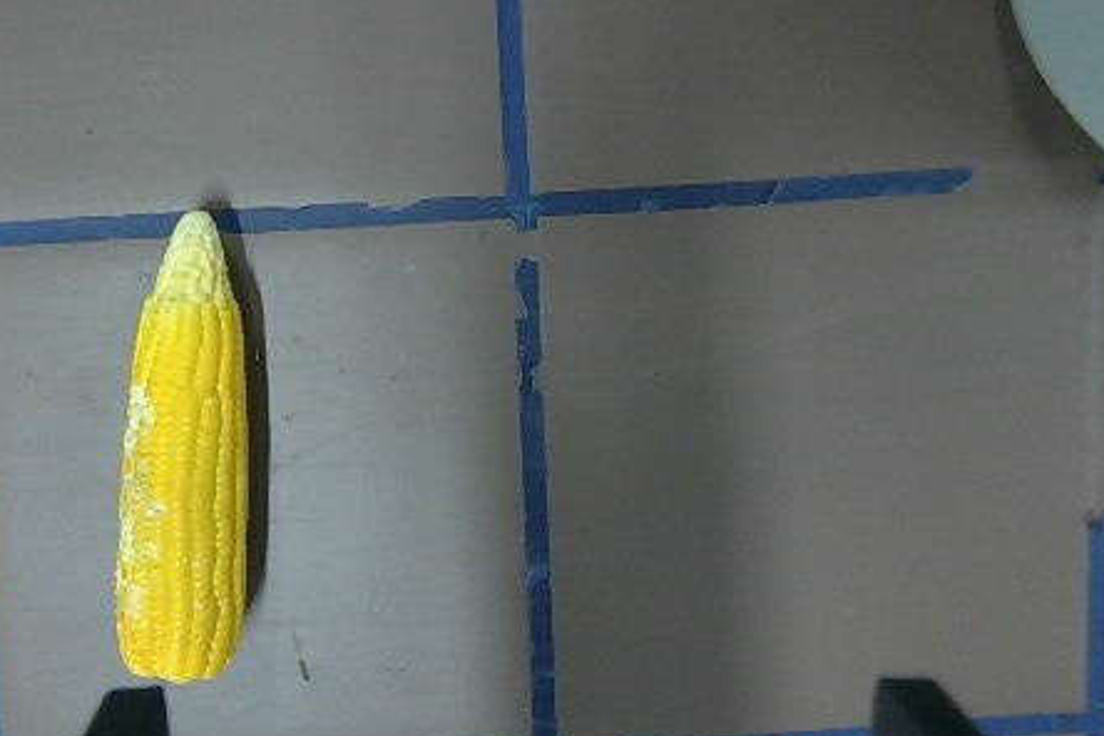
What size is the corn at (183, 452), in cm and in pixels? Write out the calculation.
Physical size ≈ 18.2 cm
Edges: (177, 680), (190, 215)
Size in pixels = √((190 - 177)² + (680 - 215)²) = 465 px
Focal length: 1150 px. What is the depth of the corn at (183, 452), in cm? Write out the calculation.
Distance from the camera = focal length · physical size / size in pixels = 1150 · 18.2 / 465 = 45.0 cm
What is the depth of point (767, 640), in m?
0.496
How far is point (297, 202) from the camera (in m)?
0.473
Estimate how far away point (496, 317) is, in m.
0.479
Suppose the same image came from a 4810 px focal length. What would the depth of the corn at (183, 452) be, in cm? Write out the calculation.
Distance from the camera = focal length · physical size / size in pixels = 4810 · 18.2 / 465 = 188.3 cm
